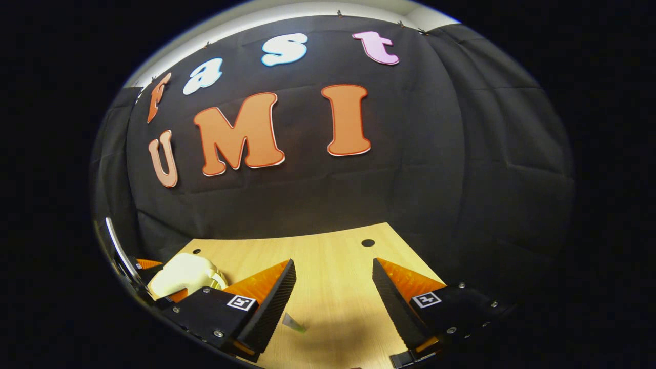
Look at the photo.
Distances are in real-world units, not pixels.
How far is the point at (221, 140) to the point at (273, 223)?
45.5 centimetres
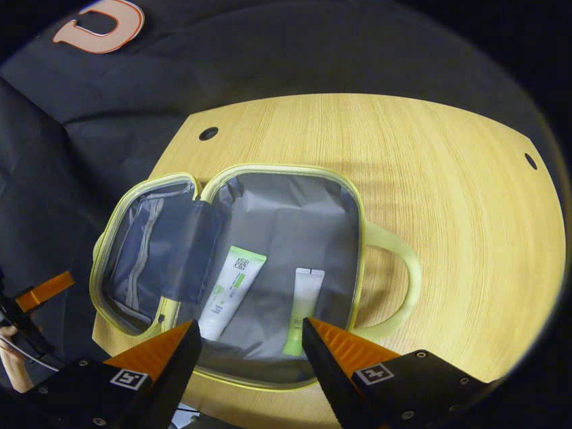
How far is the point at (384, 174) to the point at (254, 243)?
25.2 centimetres
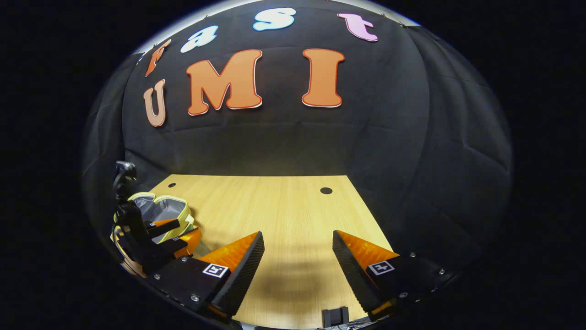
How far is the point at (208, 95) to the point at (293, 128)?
41.8 centimetres
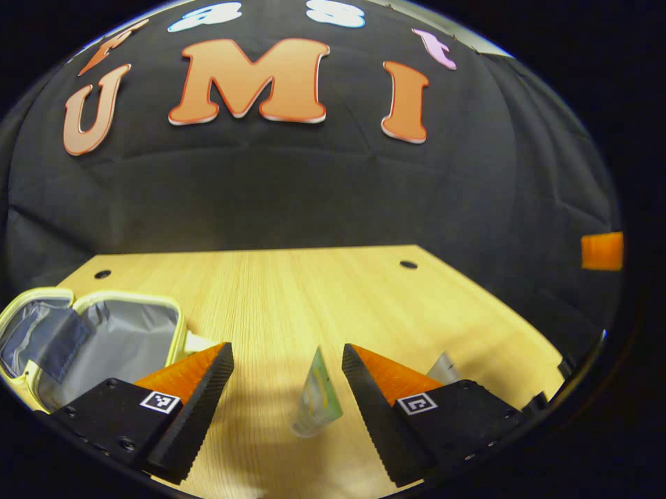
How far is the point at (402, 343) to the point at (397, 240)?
46.6 centimetres
